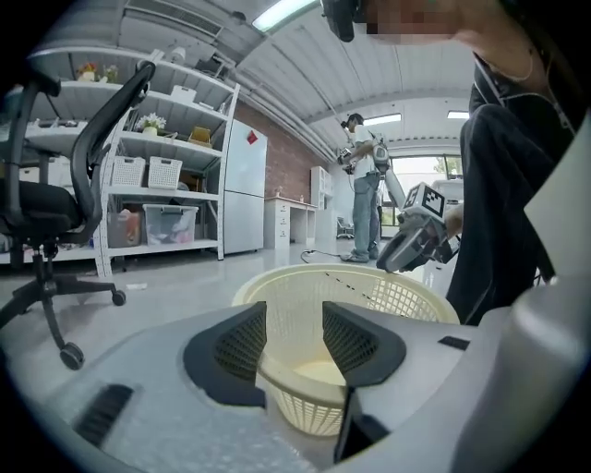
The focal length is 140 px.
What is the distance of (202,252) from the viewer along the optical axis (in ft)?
4.947

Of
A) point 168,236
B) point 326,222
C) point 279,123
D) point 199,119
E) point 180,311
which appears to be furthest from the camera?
point 326,222

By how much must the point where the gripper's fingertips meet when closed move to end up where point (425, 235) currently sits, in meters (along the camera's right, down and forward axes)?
(0.229, -0.049, 0.091)

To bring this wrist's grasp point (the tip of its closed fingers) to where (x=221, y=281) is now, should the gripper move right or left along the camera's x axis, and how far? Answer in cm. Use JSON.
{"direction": "left", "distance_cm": 46.9}

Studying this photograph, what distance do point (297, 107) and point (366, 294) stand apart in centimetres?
365.3

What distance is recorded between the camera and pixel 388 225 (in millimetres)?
3875

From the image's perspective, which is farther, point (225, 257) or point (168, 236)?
point (225, 257)

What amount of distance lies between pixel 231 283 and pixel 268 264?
1.468ft

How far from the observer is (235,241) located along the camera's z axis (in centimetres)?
141.2

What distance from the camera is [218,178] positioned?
1.294m

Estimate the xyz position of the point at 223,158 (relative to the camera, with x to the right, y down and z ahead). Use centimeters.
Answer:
(-69.6, -72.5, 117.4)

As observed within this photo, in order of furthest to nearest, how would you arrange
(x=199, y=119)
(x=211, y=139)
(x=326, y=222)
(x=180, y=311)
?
(x=326, y=222)
(x=211, y=139)
(x=199, y=119)
(x=180, y=311)

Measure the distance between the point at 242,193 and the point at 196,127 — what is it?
0.830m

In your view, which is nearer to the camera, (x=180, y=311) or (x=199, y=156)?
(x=180, y=311)

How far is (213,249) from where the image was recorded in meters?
1.478

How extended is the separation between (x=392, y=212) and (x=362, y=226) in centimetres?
355.7

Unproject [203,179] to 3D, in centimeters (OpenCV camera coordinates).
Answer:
(-112.8, -65.4, 147.0)

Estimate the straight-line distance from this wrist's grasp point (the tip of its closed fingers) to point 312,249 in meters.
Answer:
1.937

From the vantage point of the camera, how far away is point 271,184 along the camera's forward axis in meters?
2.598

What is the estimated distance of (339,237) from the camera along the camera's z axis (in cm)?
394.4

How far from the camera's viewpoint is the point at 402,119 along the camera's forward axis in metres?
2.265

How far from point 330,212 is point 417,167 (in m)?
3.301

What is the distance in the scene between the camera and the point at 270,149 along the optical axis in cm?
249.5

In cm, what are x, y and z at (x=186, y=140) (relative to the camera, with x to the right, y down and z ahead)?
(-135.3, -115.0, 128.5)

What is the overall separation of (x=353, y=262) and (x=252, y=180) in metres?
1.426

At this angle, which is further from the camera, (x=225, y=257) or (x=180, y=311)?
(x=225, y=257)

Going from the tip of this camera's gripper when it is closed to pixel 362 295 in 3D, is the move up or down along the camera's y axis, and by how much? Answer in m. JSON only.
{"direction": "down", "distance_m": 0.063}
